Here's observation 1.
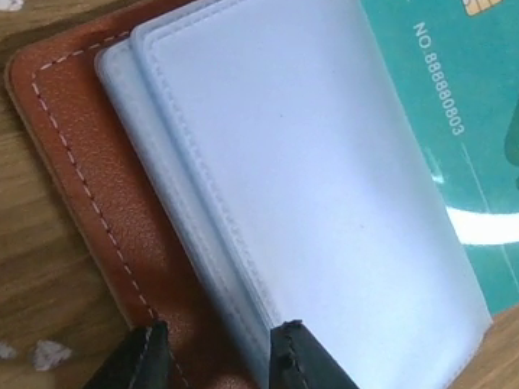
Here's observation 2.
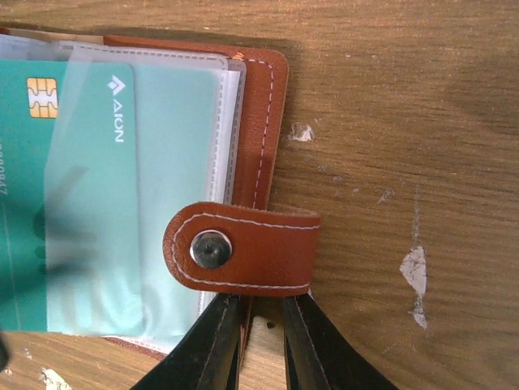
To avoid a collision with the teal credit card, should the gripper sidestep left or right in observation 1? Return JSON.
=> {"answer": "left"}
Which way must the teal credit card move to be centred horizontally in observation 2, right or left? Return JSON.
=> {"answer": "right"}
